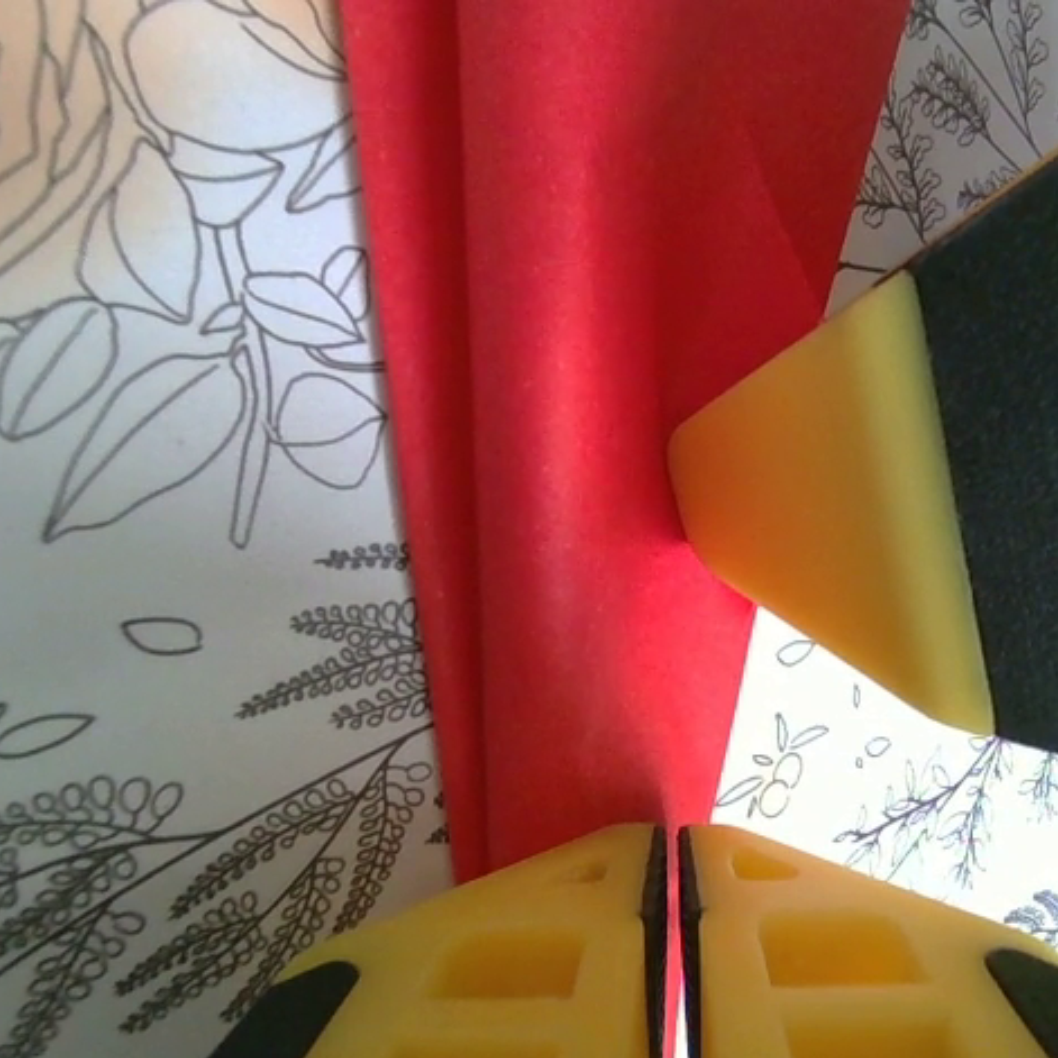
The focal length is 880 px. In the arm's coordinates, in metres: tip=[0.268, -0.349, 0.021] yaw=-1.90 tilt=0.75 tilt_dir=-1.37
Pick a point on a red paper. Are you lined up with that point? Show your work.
Red paper: pixel (612, 189)
Where the gripper would land if it went straight down: (640, 842)
Offset right in the picture ≈ -0.007 m
Offset up in the picture ≈ 0.069 m
Picture right, in the arm's axes = (cos(yaw), sin(yaw)) = (cos(-1.90), sin(-1.90)) = (-0.323, -0.946)
Picture up, in the arm's axes = (-sin(yaw), cos(yaw)) = (0.946, -0.323)
Move = offset right · picture right + offset up · picture up = -0.007 · (-0.323, -0.946) + 0.069 · (0.946, -0.323) = (0.068, -0.016) m
New position = tip + move = (0.268, -0.349) + (0.068, -0.016) = (0.336, -0.365) m
Length of the move = √(0.068² + (-0.016)²) = 0.070 m
Lined up (within 0.02 m)? 0.070 ≥ 0.02, so no
